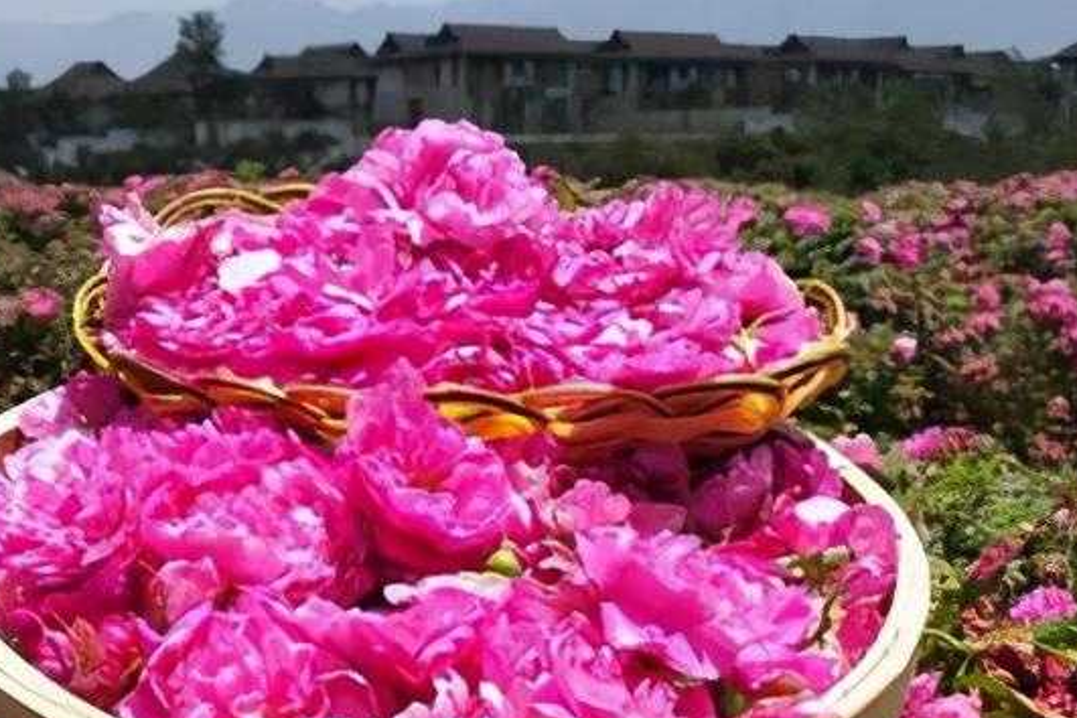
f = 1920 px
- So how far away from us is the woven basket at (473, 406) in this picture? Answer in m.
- Roughly 0.802 m from the viewpoint.
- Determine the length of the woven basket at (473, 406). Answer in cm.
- 32.5 cm or so.
